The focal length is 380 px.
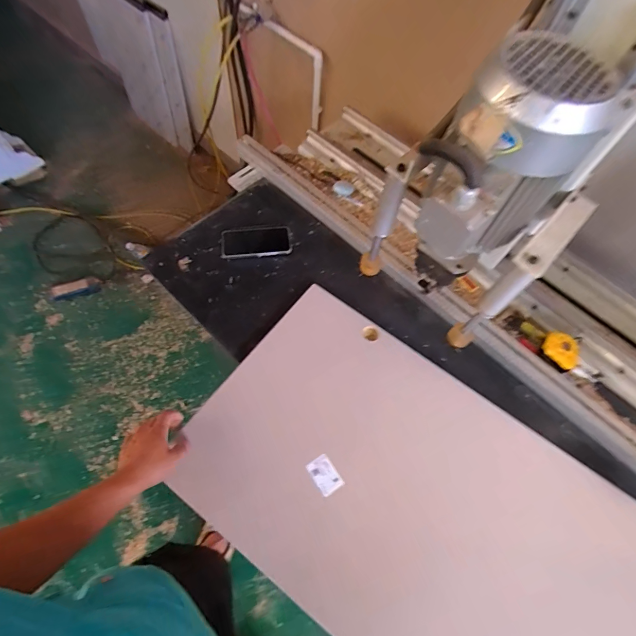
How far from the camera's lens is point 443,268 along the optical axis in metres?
0.648

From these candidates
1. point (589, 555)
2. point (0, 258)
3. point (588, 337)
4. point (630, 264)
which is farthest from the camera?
point (0, 258)

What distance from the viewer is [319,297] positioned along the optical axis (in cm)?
79.8

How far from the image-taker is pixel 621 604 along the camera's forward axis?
64.3cm

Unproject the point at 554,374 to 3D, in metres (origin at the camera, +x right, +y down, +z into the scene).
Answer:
(0.468, 0.112, 0.757)

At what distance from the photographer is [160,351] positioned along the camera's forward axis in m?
1.548

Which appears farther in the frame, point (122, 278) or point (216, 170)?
point (216, 170)

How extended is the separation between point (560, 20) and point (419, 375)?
0.565 m

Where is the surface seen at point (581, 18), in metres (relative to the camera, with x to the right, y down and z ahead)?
(0.318, -0.362, 0.461)

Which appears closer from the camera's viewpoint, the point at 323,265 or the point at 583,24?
the point at 583,24

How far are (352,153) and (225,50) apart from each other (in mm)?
477

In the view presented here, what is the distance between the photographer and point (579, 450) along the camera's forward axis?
2.398 ft

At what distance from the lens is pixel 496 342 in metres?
0.778

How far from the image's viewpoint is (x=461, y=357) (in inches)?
31.05

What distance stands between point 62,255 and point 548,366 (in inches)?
70.84

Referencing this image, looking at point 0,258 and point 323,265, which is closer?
point 323,265

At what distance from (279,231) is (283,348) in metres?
0.289

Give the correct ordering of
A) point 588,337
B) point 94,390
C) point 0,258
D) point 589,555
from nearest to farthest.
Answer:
point 589,555 < point 588,337 < point 94,390 < point 0,258

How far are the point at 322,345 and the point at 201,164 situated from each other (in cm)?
152.0

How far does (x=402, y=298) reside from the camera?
863 millimetres

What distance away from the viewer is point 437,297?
2.623 ft

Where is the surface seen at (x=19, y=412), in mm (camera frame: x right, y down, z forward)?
(-1091, 347, 1398)

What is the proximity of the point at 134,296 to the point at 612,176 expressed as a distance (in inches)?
64.81
